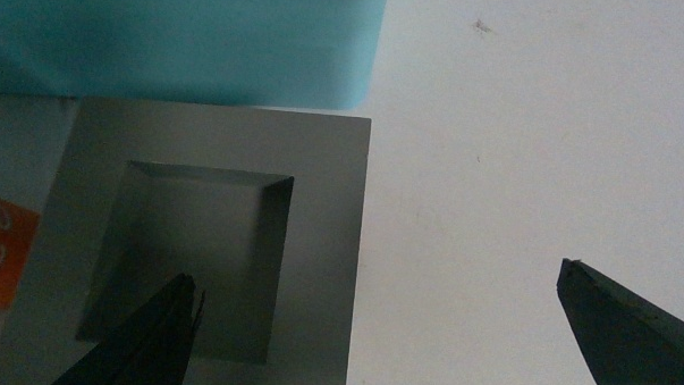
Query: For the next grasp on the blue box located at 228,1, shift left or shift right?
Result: Left
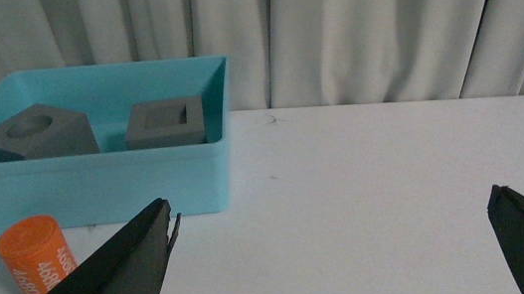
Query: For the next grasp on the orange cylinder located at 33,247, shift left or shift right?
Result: Left
